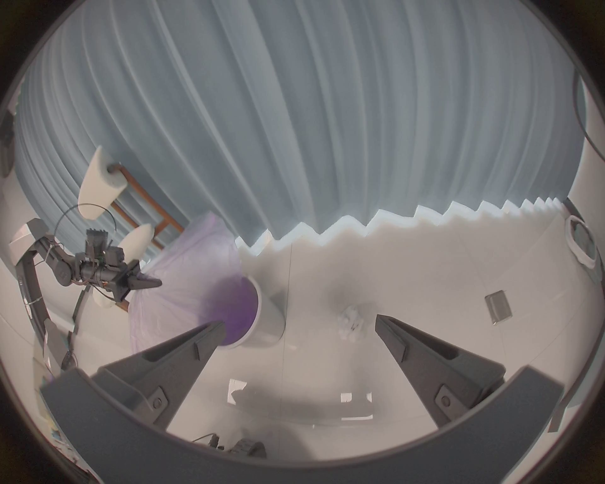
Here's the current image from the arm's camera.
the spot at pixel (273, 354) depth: 19.9 in.
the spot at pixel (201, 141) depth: 18.1 in.
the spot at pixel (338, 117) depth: 16.2 in.
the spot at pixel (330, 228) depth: 31.1 in.
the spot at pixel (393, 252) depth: 24.2 in.
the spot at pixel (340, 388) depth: 15.0 in.
